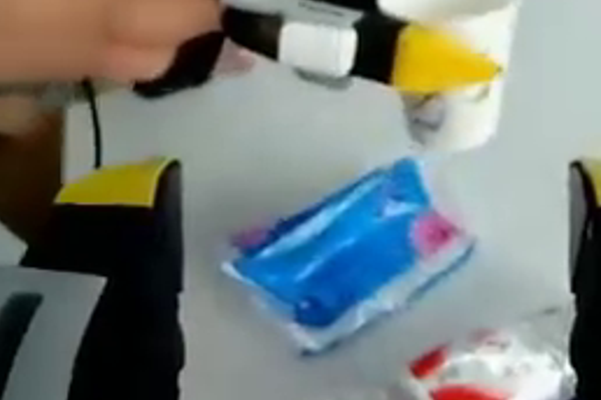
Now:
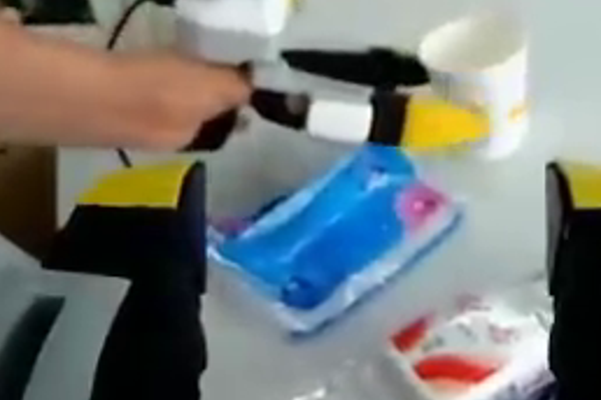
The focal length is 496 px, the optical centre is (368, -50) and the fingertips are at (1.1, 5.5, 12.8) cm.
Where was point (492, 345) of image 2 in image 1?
[504, 377]
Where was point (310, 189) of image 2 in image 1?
[329, 212]
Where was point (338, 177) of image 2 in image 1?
[356, 203]
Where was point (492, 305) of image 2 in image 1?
[507, 340]
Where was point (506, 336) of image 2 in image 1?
[518, 369]
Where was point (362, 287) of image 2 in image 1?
[372, 310]
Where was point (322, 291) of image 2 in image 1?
[333, 312]
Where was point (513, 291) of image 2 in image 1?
[527, 326]
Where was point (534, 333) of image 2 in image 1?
[545, 368]
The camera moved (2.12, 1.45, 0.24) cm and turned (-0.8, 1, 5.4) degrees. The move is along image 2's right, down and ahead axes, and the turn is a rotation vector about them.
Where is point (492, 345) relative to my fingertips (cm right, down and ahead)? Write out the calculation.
Same point in image 1: (504, 377)
Lens distortion: too large to triangulate
Depth: about 13.5 cm
Right of the camera: about 4.6 cm
Down from the camera: about 14.6 cm
Offset = (right, down, depth) - fingertips = (4.6, 14.6, 13.5) - (1.1, 5.5, 12.8) = (3.5, 9.1, 0.7) cm
Between the fingers? no
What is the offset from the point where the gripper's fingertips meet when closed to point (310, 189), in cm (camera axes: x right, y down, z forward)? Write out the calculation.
Same point in image 1: (329, 212)
Lens distortion: too large to triangulate
Depth: about 26.4 cm
Right of the camera: about -3.4 cm
Down from the camera: about 14.0 cm
Offset = (right, down, depth) - fingertips = (-3.4, 14.0, 26.4) - (1.1, 5.5, 12.8) = (-4.5, 8.5, 13.6) cm
Between the fingers? no
